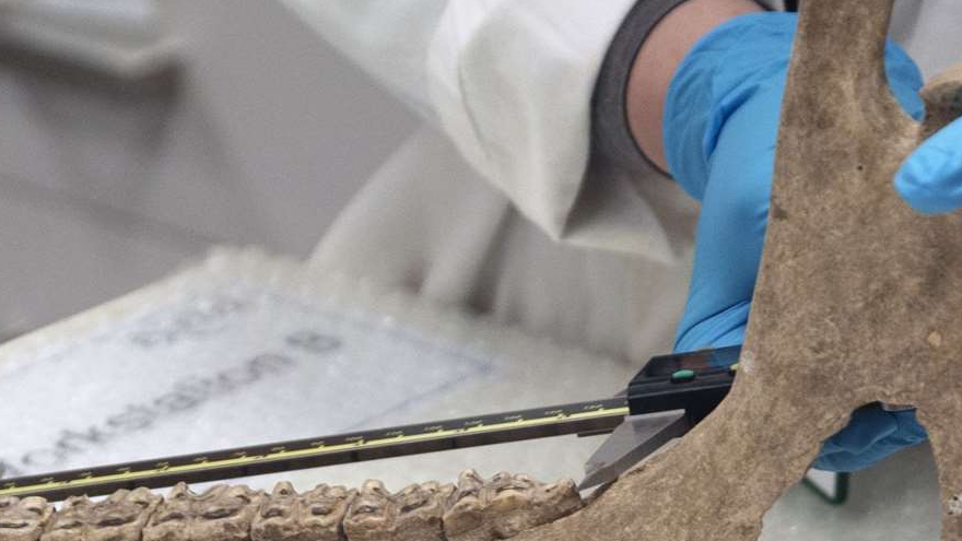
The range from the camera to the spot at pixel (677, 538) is 64.3 cm.
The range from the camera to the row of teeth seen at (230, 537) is 67.3 cm.
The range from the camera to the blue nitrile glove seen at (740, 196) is 73.0 cm.
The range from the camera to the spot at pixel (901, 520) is 86.8 cm.
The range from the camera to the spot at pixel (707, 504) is 64.0 cm.
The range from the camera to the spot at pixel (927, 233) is 60.1 cm.
